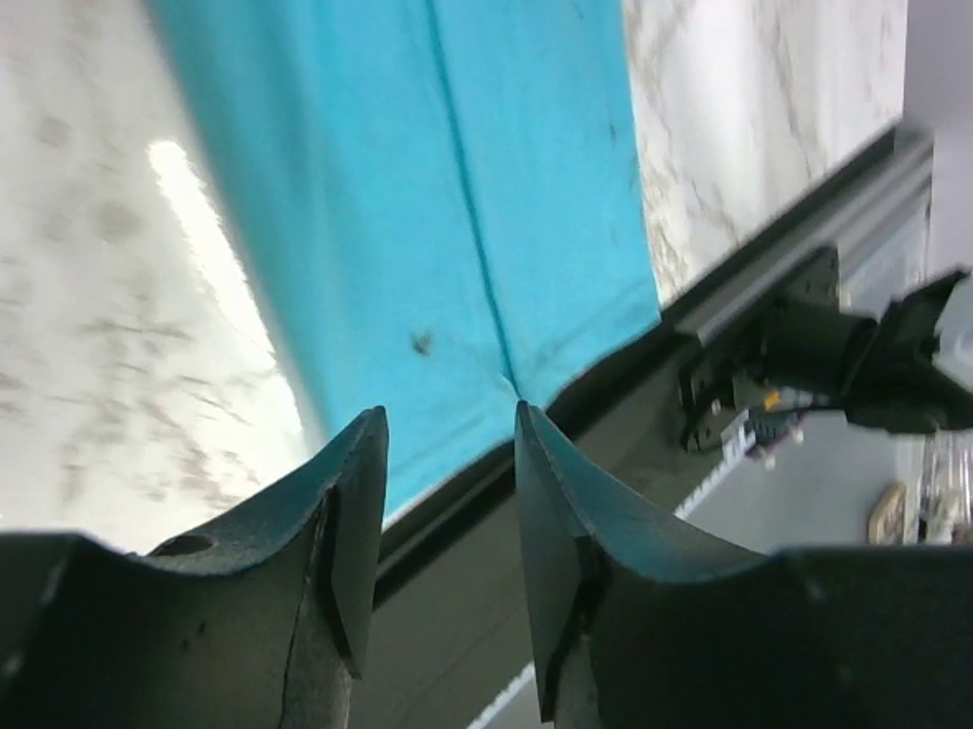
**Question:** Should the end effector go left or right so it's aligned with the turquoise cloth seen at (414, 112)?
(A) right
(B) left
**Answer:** (B)

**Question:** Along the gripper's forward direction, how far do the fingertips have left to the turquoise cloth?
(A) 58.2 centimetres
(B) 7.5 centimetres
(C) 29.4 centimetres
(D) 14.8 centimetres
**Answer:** (D)

